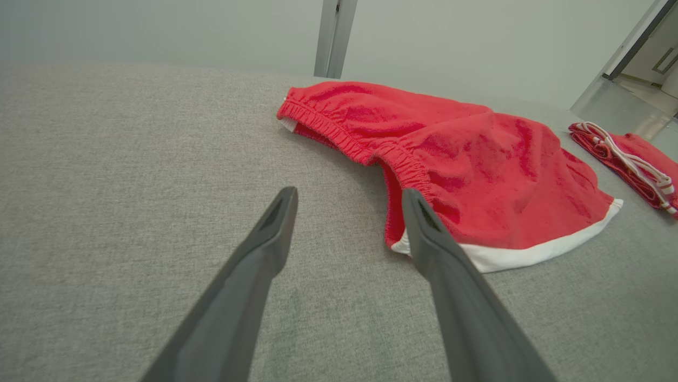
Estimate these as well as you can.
shallower of the spot at (x=367, y=25) and the spot at (x=102, y=319): spot at (x=102, y=319)
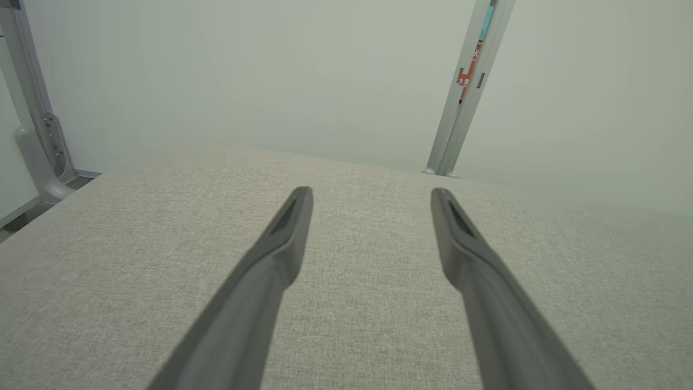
shallower of the spot at (x=646, y=354) and the spot at (x=671, y=77): spot at (x=646, y=354)
